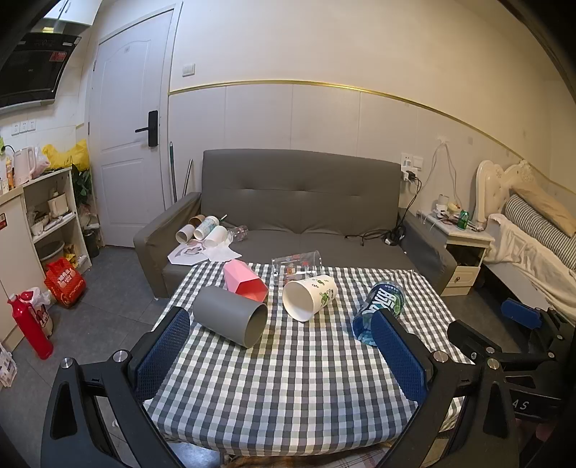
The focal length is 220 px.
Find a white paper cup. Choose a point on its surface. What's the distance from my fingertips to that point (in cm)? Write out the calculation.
Where the fingertips would meet: pixel (279, 304), depth ≈ 13.1 cm
White paper cup: pixel (305, 296), depth ≈ 36.1 cm
Ahead = object depth - fingertip depth = 36.1 - 13.1 = 23.0 cm
Right of the fingertips ≈ 4.2 cm
Down from the fingertips ≈ 4.7 cm
Straight-line distance = √(ahead² + right² + down²) = √(23.0² + 4.2² + 4.7²) = 23.8 cm
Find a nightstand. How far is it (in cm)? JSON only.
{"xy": [464, 242], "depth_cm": 96.0}
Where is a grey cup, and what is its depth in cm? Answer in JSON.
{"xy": [237, 317], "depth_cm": 28.6}
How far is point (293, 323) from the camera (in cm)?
36.3
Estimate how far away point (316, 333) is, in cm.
34.2
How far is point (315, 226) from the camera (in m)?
1.225
